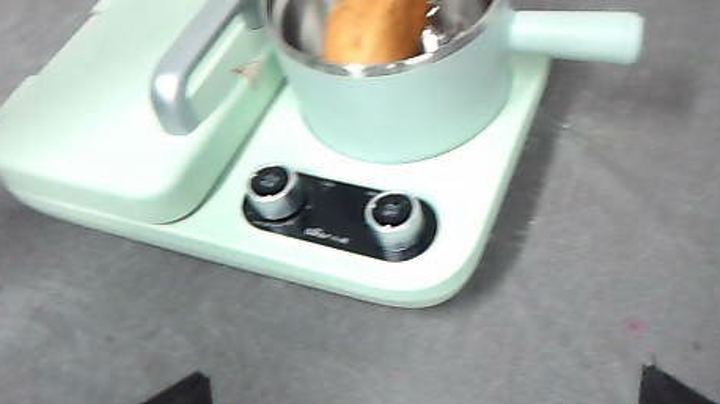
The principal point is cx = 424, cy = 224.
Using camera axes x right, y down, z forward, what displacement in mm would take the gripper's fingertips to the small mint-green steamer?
(-18, -111, 289)

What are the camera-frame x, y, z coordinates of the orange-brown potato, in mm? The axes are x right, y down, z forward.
(-30, -128, 433)

